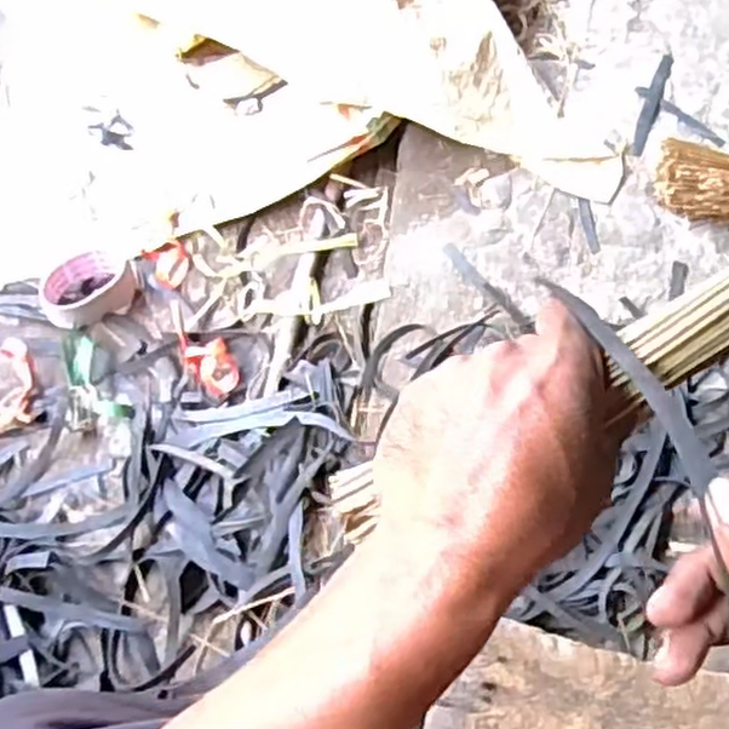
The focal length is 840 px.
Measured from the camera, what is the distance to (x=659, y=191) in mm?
831

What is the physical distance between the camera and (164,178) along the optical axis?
101.5cm

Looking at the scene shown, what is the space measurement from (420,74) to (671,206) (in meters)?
0.300

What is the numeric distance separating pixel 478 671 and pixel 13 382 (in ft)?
1.868

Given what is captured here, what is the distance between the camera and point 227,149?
3.373 feet

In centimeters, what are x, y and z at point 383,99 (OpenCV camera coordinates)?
(2.2, -29.4, 91.2)

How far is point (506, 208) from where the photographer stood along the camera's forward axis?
0.883m

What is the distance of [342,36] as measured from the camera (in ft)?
2.986

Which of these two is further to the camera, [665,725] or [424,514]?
[665,725]

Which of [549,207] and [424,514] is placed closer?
[424,514]

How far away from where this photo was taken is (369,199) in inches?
37.47

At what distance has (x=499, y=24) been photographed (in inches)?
34.31

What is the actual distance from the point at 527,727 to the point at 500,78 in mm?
628

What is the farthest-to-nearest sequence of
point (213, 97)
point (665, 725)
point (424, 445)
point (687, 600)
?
1. point (213, 97)
2. point (665, 725)
3. point (424, 445)
4. point (687, 600)

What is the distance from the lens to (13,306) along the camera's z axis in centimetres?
99.4

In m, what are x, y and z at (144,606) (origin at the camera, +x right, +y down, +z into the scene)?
(-0.204, 0.227, 0.861)

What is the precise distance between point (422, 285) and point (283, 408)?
0.623ft

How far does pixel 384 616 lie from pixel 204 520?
59.7cm

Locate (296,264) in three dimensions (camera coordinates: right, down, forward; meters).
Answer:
(-0.073, -0.114, 0.949)

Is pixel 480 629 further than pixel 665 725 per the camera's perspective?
No

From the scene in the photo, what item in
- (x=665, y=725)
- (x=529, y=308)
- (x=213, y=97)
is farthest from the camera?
(x=213, y=97)

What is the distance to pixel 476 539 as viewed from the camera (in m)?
0.310

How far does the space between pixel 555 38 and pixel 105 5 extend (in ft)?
1.815
